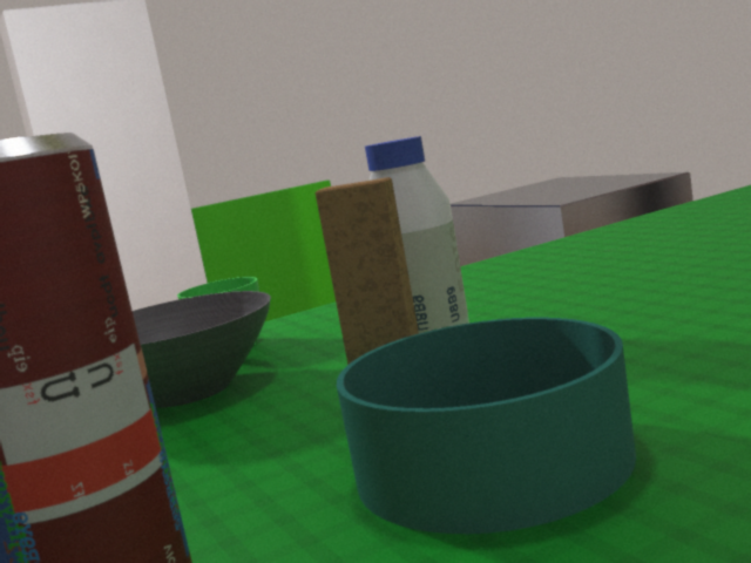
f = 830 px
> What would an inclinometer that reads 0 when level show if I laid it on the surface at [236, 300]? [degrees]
about 67 degrees
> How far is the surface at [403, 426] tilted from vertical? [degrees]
about 0 degrees
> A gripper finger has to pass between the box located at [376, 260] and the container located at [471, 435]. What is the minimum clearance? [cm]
about 1.5 cm
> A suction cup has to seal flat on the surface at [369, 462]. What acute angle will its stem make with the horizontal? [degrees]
about 1 degree
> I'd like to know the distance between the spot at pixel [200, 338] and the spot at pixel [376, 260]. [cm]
about 10.6 cm
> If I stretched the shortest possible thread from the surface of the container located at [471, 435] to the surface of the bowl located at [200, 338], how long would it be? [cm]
about 11.1 cm
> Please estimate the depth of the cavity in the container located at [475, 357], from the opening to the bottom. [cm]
about 3.6 cm
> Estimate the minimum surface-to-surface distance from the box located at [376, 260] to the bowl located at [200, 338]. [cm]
about 7.1 cm
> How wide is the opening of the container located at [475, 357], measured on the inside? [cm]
about 9.2 cm
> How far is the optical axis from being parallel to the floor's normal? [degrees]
about 79 degrees
